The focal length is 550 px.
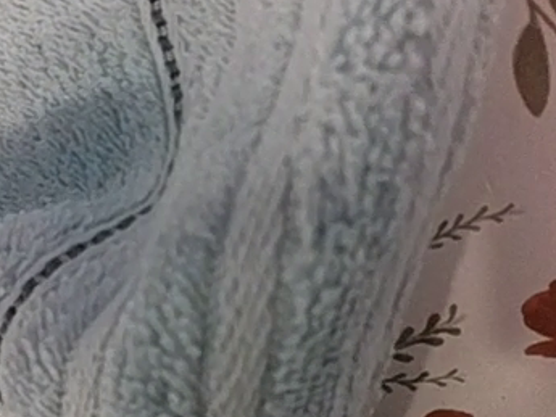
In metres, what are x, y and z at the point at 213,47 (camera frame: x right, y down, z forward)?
(-0.009, -0.022, 0.074)

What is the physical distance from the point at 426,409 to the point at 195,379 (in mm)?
36

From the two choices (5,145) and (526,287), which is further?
(5,145)

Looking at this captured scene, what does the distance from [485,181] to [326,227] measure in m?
0.022

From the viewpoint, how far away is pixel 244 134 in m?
0.070

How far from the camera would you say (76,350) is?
81 mm

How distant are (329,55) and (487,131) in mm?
22

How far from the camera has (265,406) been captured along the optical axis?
0.071 meters

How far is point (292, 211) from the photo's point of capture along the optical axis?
0.067 metres

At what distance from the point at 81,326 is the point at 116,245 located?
0.56 inches

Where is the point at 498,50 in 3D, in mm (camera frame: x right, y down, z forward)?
(27, -20, 62)

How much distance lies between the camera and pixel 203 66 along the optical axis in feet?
0.246

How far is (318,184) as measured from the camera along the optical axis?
0.065m

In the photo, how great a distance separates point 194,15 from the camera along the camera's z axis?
0.074 meters

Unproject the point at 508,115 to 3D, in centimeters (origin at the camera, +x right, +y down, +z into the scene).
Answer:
(2.9, -1.2, 6.4)

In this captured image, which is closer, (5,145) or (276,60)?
(276,60)

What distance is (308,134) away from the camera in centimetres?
6.5

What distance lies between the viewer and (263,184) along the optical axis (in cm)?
6.8

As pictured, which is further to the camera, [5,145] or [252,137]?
[5,145]
